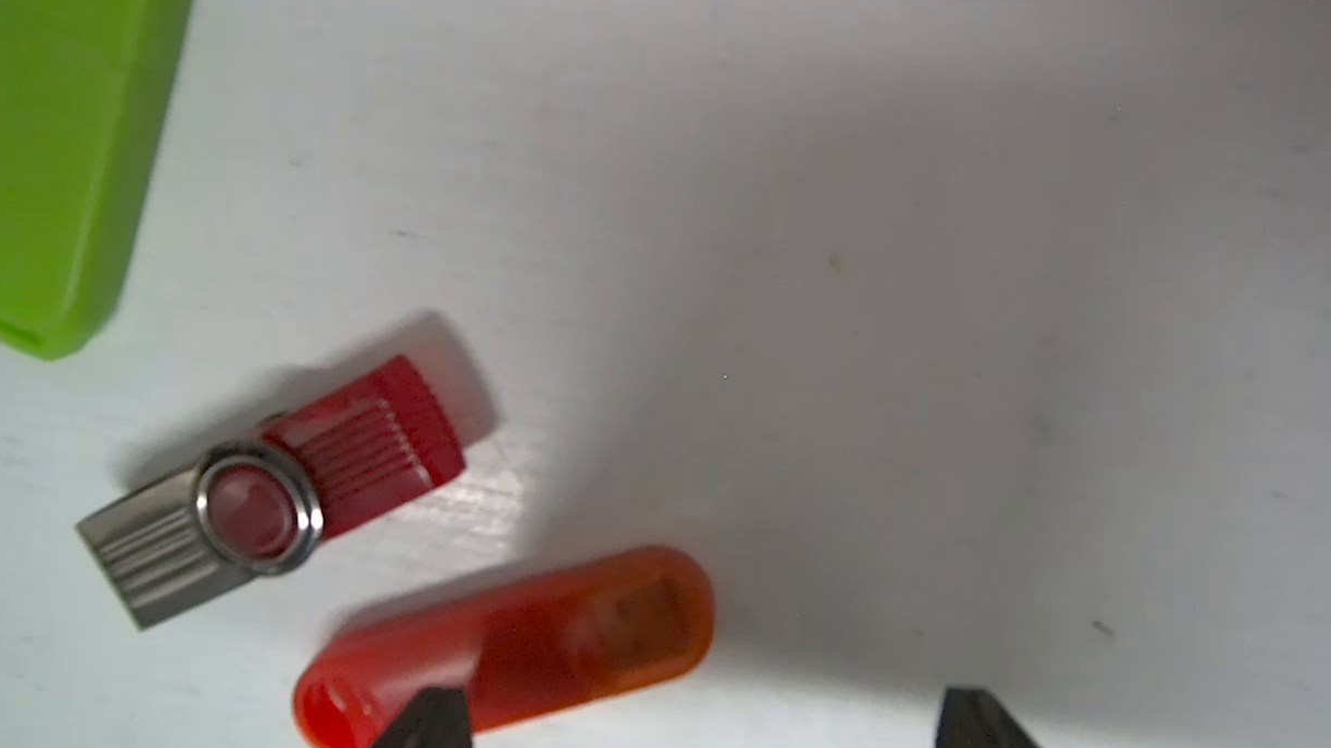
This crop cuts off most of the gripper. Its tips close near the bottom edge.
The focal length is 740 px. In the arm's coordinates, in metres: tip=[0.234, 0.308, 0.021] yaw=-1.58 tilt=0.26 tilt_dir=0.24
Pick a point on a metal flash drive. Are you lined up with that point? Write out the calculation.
Metal flash drive: at (233, 521)
Where the gripper would land: (688, 678)
Gap right in the picture ≈ -0.061 m
Gap up in the picture ≈ 0.022 m
Picture right, in the arm's axes = (cos(yaw), sin(yaw)) = (cos(-1.58), sin(-1.58)) = (-0.009, -1.000)
Picture up, in the arm's axes = (-sin(yaw), cos(yaw)) = (1.000, -0.009)
Move = gap right · picture right + gap up · picture up = -0.061 · (-0.009, -1.000) + 0.022 · (1.000, -0.009) = (0.023, 0.061) m
Goal = tip + move = (0.234, 0.308) + (0.023, 0.061) = (0.257, 0.369) m
Length of the move = √(0.023² + 0.061²) = 0.065 m
Lined up (within 0.02 m)? 0.065 ≥ 0.02, so no
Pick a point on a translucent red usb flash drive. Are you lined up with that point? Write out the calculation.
Translucent red usb flash drive: at (576, 635)
Where the gripper would land: (688, 678)
Gap right in the picture ≈ -0.016 m
Gap up in the picture ≈ 0.006 m
Picture right, in the arm's axes = (cos(yaw), sin(yaw)) = (cos(-1.58), sin(-1.58)) = (-0.009, -1.000)
Picture up, in the arm's axes = (-sin(yaw), cos(yaw)) = (1.000, -0.009)
Move = gap right · picture right + gap up · picture up = -0.016 · (-0.009, -1.000) + 0.006 · (1.000, -0.009) = (0.006, 0.016) m
Goal = tip + move = (0.234, 0.308) + (0.006, 0.016) = (0.240, 0.324) m
Length of the move = √(0.006² + 0.016²) = 0.017 m
Lined up (within 0.02 m)? 0.017 < 0.02, so yes
